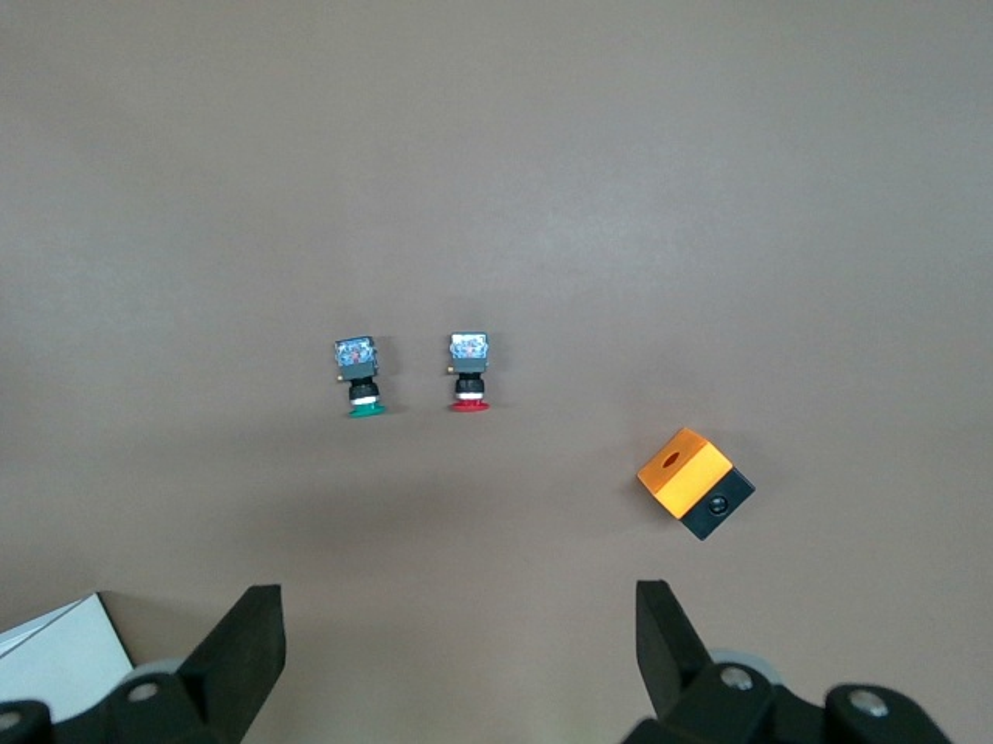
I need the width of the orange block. approx. 71 mm
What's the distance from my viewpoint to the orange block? approx. 552 mm
